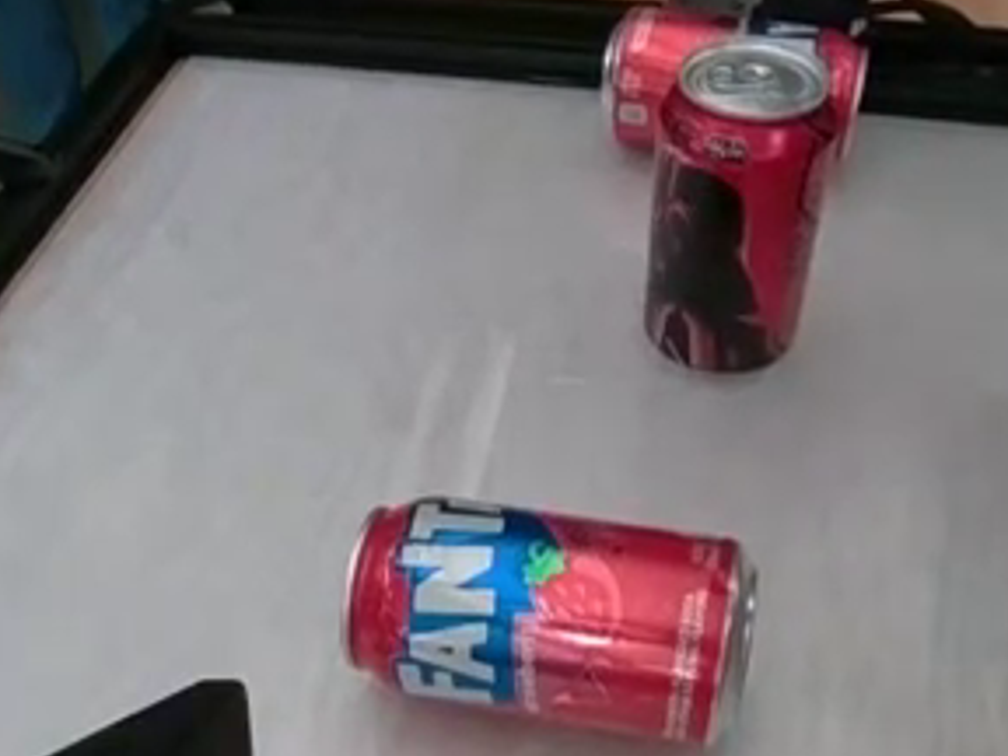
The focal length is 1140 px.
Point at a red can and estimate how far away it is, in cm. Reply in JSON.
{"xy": [743, 162], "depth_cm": 39.6}
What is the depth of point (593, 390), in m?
0.48
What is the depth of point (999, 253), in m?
0.53
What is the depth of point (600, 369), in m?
0.48
